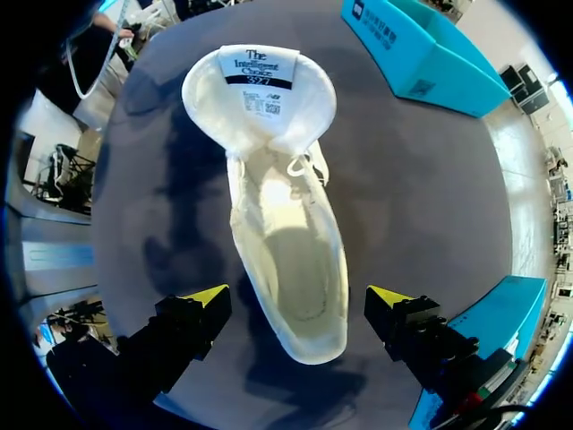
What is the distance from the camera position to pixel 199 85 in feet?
0.20

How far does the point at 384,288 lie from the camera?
22.2 cm

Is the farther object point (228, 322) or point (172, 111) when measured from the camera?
point (172, 111)

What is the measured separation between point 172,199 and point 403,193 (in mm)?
325

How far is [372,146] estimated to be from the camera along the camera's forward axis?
0.24 meters

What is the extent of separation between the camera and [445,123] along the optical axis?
24.8 cm

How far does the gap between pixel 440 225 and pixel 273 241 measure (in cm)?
24.7

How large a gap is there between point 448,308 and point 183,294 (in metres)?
0.42

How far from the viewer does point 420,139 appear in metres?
0.24

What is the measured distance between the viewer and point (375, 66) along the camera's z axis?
9.95 inches

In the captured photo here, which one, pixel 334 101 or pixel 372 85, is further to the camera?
pixel 372 85

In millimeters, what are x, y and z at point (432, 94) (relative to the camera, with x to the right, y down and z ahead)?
(242, -227, 218)

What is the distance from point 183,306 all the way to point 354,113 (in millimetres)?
298

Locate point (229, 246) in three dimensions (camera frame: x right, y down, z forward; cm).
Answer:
(-8.6, 3.3, 22.0)

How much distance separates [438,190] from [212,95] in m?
0.31

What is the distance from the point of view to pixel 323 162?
22.3 cm

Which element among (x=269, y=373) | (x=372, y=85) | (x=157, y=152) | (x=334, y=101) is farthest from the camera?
(x=372, y=85)

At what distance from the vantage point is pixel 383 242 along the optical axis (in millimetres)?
227

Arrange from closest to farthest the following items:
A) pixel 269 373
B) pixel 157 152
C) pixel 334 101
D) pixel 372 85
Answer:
pixel 334 101 < pixel 269 373 < pixel 157 152 < pixel 372 85

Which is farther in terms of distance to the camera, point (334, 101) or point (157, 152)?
point (157, 152)

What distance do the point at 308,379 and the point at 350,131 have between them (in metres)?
0.37

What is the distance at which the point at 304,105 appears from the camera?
0.09 m

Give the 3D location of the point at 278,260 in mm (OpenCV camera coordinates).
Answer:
(-23, 45, 211)
